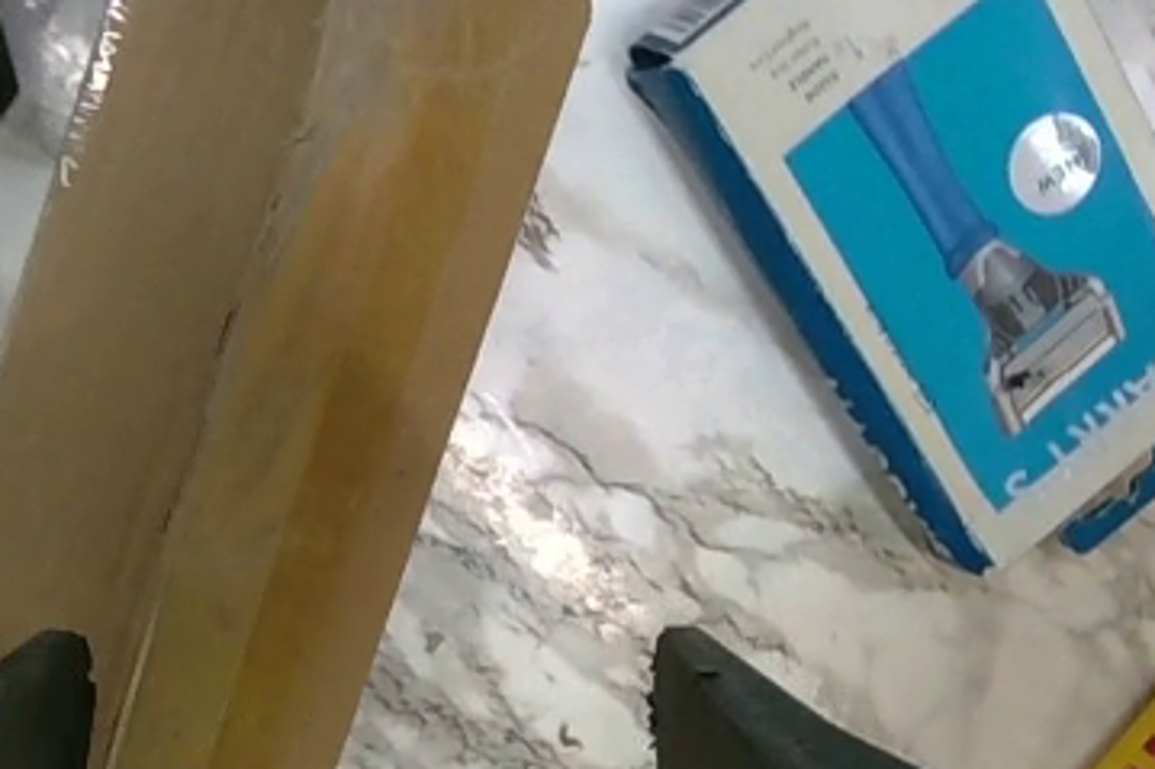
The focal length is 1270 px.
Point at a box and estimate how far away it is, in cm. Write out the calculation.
Position in the image: (908, 114)
Edge pixels: (801, 327), (1137, 106)
Apparent span = √((1137 − 801)² + (327 − 106)²) = 402 px
Actual span ≈ 12.0 cm
Depth = focal length × actual span ÷ apparent span = 1270 × 12.0 ÷ 402 = 37.9 cm
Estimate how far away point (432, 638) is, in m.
0.387
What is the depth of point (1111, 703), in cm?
44.8
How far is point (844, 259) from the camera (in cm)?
36.1
